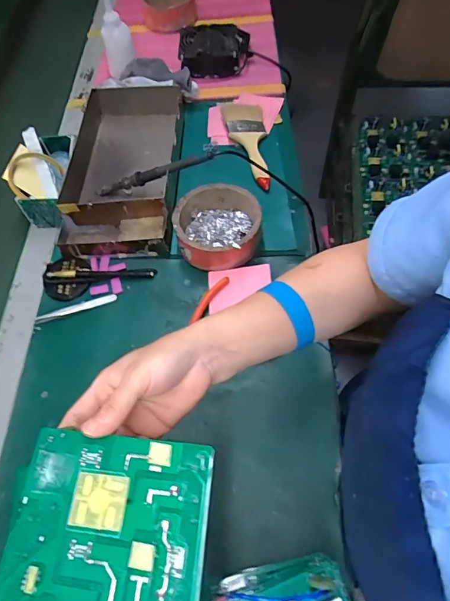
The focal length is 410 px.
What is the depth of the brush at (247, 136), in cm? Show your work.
Edges: (243, 104), (263, 190)
Actual span across the view ≈ 15.4 cm
Span in the image = √((263 − 243)² + (190 − 104)²) = 88 px
Depth = focal length × actual span / span in the image = 410 × 15.4 / 88 = 71.8 cm
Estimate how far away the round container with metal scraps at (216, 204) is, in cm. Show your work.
Edges: (173, 227), (261, 227)
Actual span across the view ≈ 12.9 cm
Span in the image = 261 − 173 = 88 px
Depth = focal length × actual span / span in the image = 410 × 12.9 / 88 = 60.1 cm
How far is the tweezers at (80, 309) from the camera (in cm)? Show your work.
Edges: (34, 321), (117, 296)
Actual span across the view ≈ 11.9 cm
Span in the image = √((117 − 34)² + (321 − 296)²) = 87 px
Depth = focal length × actual span / span in the image = 410 × 11.9 / 87 = 56.1 cm
